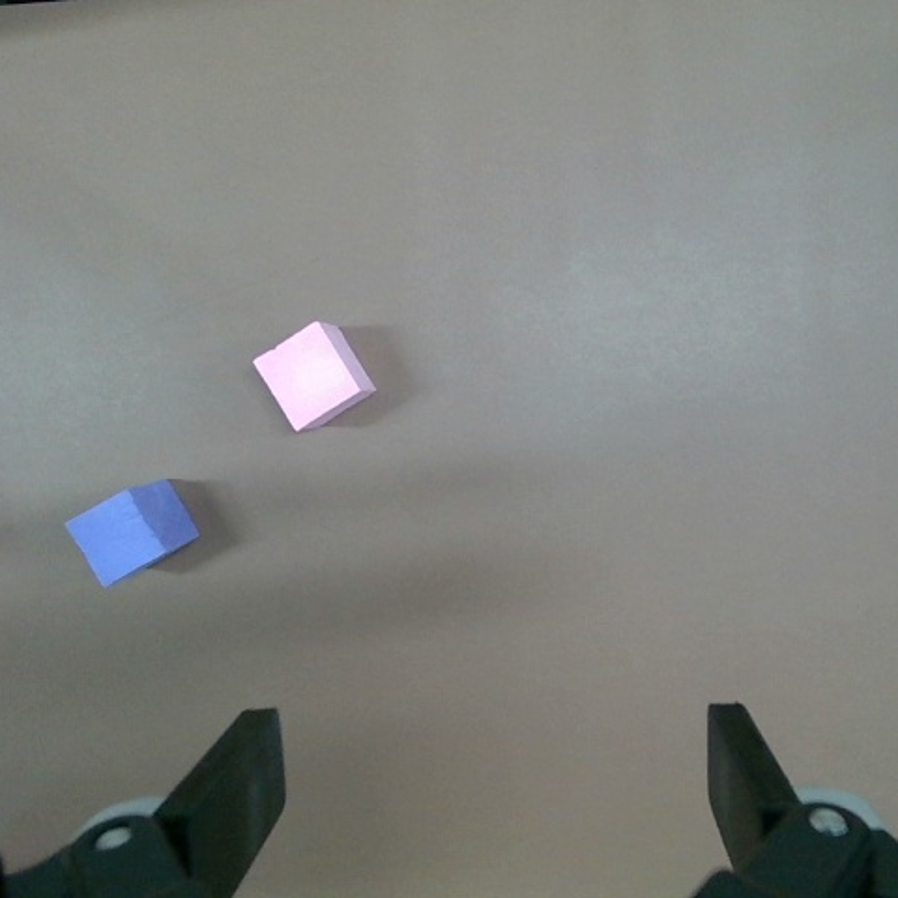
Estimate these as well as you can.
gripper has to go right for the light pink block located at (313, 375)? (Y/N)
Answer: N
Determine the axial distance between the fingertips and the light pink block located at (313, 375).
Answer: 40.0 centimeters
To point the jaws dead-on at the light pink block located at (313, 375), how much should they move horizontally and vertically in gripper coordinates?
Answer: left: 16.2 centimeters, up: 7.3 centimeters
